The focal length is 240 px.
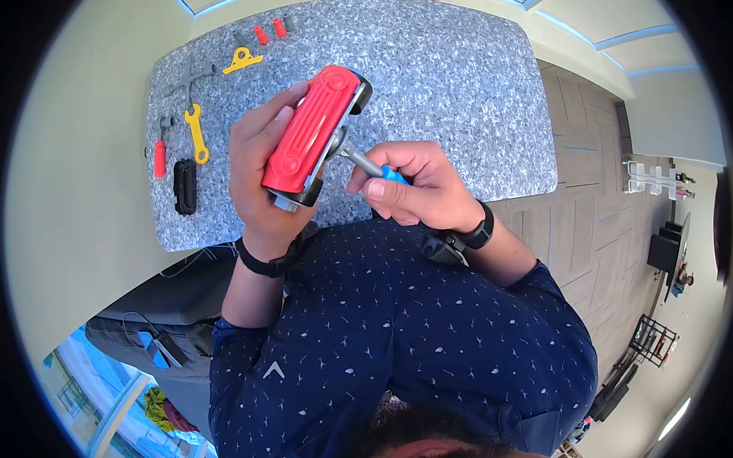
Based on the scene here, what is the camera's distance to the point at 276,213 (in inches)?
7.43

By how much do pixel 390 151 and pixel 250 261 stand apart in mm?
199

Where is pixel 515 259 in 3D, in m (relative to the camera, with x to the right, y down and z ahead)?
(0.220, 0.046, 0.301)

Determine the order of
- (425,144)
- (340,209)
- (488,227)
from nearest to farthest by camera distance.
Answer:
(425,144), (488,227), (340,209)

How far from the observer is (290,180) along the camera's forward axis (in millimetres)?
152

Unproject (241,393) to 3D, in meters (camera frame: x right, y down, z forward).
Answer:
(-0.133, 0.174, 0.181)

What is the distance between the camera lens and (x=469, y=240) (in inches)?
10.42

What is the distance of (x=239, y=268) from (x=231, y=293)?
0.047 metres

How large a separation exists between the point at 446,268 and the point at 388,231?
12.3cm

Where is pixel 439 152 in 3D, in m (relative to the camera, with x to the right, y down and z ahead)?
(0.068, -0.071, 0.209)

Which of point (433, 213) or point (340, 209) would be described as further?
point (340, 209)

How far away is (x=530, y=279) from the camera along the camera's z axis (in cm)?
29.6

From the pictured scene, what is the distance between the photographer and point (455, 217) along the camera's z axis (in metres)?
0.228

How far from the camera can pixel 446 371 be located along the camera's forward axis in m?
0.170

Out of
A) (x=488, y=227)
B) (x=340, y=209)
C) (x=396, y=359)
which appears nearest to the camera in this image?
(x=396, y=359)

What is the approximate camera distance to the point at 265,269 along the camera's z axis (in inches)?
10.33

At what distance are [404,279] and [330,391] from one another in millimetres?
149

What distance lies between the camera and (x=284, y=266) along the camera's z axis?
0.928 ft

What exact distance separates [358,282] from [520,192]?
0.436 metres

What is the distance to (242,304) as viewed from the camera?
298 millimetres

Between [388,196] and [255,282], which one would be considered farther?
[255,282]

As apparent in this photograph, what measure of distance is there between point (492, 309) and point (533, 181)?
1.370 ft

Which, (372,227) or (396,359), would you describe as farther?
(372,227)
